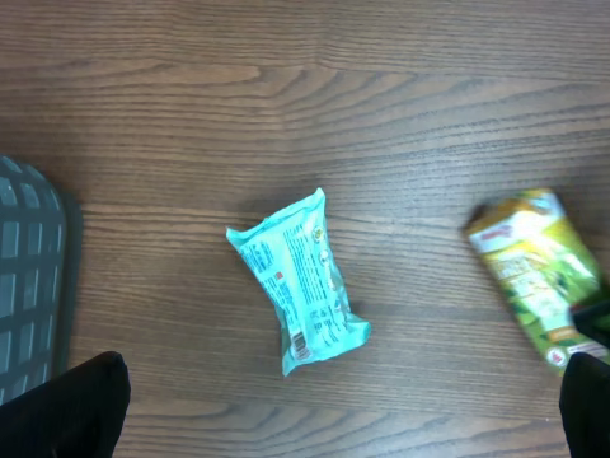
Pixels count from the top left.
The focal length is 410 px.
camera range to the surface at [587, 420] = 73 millimetres
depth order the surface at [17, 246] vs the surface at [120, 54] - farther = The surface at [120, 54]
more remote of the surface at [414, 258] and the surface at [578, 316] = The surface at [414, 258]
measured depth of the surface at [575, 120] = 325 millimetres
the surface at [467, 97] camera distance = 333 millimetres
